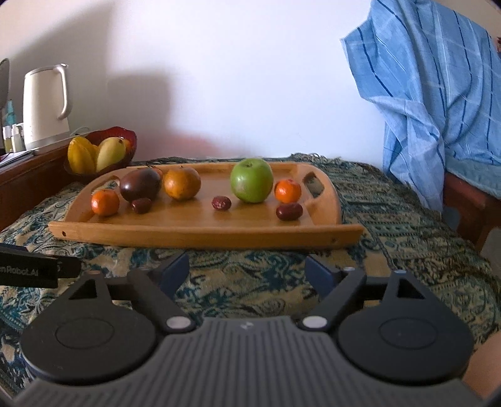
[INFO] gripper opening for the green apple: 6cm
[INFO] distance camera to the red bowl: 58cm
[INFO] the blue checked cloth vs the dark purple fruit at (143,182) nearer camera: the dark purple fruit
[INFO] the green apple at (251,178) → the dark purple fruit at (143,182) length: 15cm
